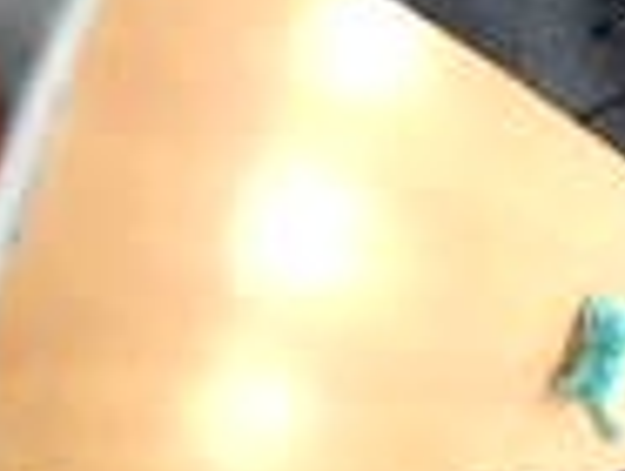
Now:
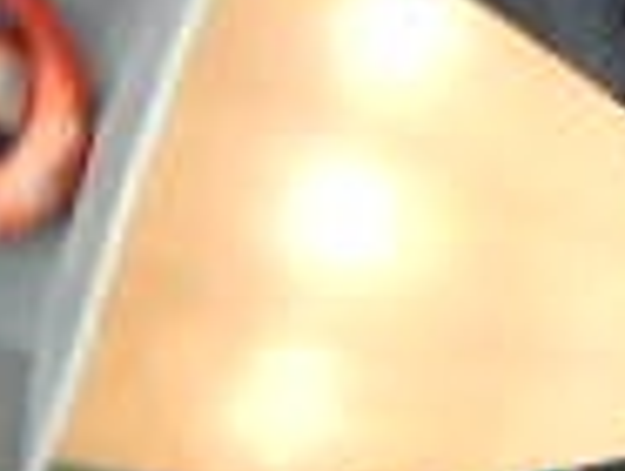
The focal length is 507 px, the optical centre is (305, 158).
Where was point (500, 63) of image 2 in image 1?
[436, 83]
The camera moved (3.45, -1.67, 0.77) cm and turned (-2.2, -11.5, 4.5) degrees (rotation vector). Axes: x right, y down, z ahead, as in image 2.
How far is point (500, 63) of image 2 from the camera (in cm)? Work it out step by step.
Match in image 1: (436, 83)
Lens distortion: too large to triangulate
Depth by eye ≈ 38.8 cm
